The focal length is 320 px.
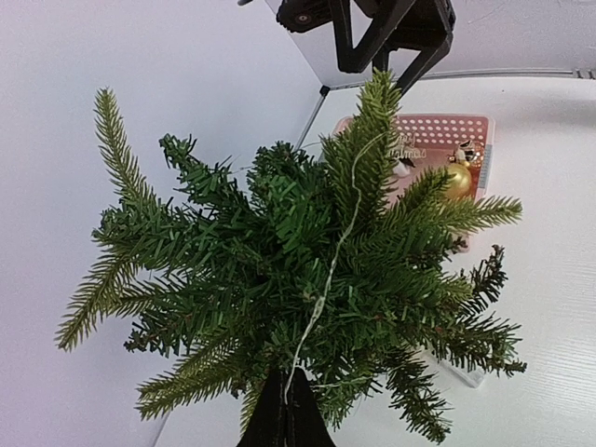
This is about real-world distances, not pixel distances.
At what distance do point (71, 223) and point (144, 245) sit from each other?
1.293 ft

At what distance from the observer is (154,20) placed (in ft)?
1.542

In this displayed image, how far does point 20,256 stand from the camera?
35.5 centimetres

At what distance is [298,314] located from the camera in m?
0.152

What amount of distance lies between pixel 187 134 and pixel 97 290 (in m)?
0.485

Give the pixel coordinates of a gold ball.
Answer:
(457,179)

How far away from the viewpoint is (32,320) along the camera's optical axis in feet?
1.207

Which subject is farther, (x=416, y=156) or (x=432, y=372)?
(x=416, y=156)

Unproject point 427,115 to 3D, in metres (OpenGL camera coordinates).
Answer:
(0.232, 0.173, -0.479)

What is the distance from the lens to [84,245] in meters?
0.437

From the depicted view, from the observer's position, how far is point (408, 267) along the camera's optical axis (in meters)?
0.159

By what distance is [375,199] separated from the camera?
0.540 ft

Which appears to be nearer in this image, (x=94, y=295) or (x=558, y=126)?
(x=94, y=295)

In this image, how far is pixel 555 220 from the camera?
348 mm

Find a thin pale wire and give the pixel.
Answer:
(331, 270)

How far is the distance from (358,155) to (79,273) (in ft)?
1.583

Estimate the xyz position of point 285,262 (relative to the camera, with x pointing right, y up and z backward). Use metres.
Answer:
(-0.002, -0.022, -0.156)

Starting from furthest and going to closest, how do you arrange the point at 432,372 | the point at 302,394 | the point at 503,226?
the point at 503,226, the point at 432,372, the point at 302,394

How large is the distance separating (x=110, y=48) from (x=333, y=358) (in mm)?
552
